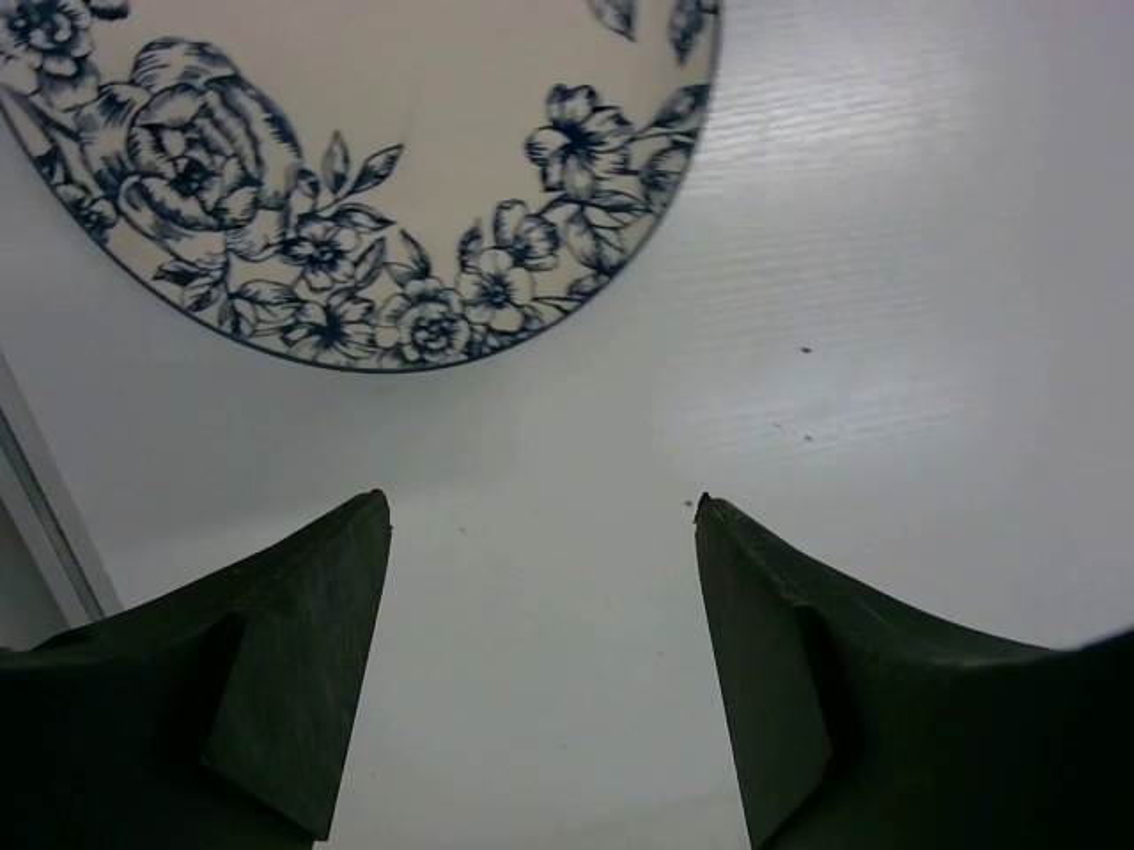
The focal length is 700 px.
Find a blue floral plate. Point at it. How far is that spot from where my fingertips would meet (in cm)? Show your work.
Where the fingertips would meet: pixel (542, 512), depth ≈ 14.9 cm
Blue floral plate: pixel (357, 185), depth ≈ 23.4 cm
Forward = object depth - fingertip depth = 23.4 - 14.9 = 8.5 cm
Right of the fingertips ≈ -6.7 cm
Down from the fingertips ≈ -10.0 cm
Total distance = sqrt(forward^2 + right^2 + down^2) = sqrt(8.5^2 + (-6.7)^2 + (-10.0)^2) = 14.7 cm
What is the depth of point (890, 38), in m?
0.246
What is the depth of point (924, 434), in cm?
31.0
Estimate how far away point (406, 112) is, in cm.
22.9
